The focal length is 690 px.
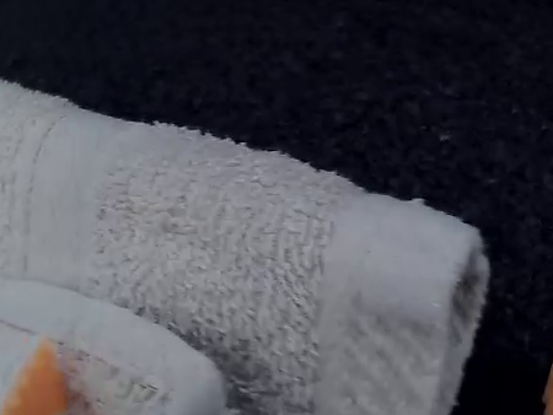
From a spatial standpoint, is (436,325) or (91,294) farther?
(91,294)

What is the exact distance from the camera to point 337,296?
4.06 inches

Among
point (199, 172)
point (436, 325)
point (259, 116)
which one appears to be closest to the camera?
point (436, 325)

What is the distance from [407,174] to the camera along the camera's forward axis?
13.2 centimetres

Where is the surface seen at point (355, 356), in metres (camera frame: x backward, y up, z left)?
(-0.101, -0.023, -0.012)

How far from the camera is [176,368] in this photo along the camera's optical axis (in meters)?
0.11

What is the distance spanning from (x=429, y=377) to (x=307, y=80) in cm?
7.4

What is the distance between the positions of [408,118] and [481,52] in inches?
0.89

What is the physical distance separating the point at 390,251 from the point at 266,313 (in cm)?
2.3

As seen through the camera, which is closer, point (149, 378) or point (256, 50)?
point (149, 378)

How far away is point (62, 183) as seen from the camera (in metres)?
0.13

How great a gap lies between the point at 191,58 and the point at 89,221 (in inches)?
2.01

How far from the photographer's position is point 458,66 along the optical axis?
137 millimetres

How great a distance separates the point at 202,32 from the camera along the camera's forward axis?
159 mm

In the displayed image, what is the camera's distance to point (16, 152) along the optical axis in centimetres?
13.7

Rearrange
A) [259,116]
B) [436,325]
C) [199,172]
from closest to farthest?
[436,325] → [199,172] → [259,116]

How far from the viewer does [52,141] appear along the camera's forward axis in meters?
0.13

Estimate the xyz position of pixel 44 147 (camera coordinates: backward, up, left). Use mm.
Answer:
(-134, 13, 48)

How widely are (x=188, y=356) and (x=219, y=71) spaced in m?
0.07

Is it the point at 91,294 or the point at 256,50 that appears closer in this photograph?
the point at 91,294

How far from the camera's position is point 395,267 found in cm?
9.9

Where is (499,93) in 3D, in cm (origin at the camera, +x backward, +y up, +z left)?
(-13.2, 2.4, -4.6)
